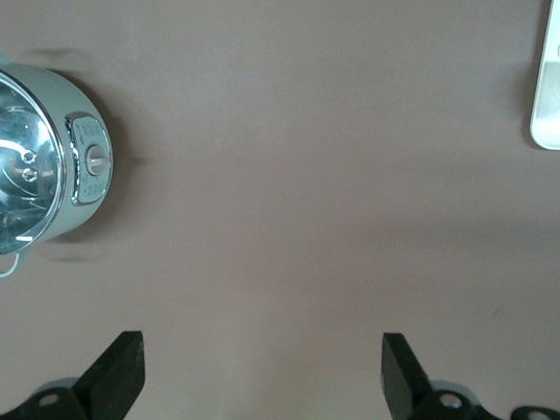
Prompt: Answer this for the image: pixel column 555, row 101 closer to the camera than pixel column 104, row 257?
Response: yes

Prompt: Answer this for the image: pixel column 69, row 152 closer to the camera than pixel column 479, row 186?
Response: yes

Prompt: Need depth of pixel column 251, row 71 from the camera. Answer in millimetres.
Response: around 570 mm

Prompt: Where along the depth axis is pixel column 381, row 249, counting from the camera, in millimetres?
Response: around 611 mm

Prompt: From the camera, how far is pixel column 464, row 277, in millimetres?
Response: around 609 mm

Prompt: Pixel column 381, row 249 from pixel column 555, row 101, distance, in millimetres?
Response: around 314 mm

